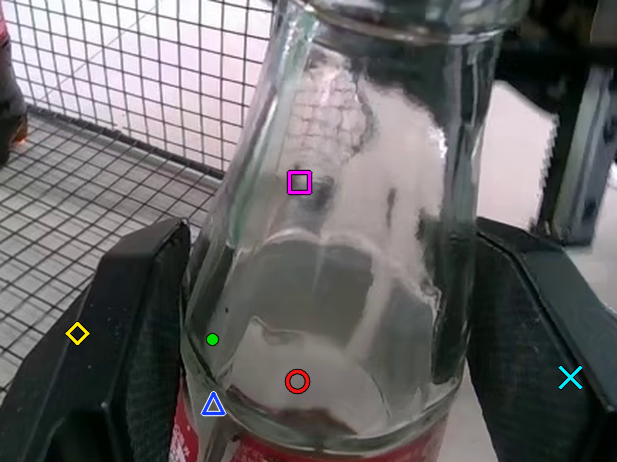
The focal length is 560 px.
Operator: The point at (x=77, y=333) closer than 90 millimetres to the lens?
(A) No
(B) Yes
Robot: B
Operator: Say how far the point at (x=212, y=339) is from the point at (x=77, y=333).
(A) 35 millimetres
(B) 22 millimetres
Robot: B
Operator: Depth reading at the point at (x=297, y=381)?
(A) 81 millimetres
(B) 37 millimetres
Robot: A
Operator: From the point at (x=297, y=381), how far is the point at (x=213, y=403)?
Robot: 14 millimetres.
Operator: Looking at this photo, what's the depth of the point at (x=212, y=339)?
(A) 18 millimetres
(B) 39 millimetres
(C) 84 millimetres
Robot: C
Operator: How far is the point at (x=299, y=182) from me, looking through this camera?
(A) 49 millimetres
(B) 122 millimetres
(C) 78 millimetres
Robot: C
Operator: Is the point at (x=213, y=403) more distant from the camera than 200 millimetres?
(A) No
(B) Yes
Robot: A
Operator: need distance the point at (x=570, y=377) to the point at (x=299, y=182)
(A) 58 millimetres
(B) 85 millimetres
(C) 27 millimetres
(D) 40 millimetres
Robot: D
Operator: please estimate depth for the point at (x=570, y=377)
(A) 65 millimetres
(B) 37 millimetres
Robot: A
